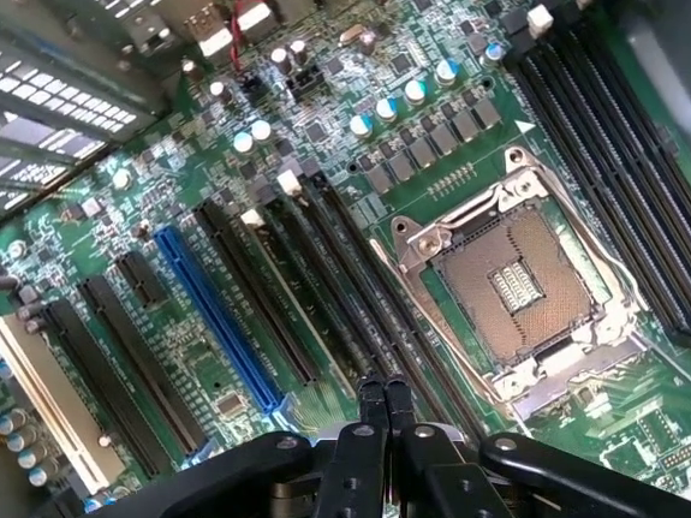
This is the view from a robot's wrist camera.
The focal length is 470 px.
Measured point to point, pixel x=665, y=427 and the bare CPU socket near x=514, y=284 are 9.1 cm apart.
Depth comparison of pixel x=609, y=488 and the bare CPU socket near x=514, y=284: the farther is the bare CPU socket near x=514, y=284.
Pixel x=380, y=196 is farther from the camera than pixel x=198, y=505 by 12.1 cm.
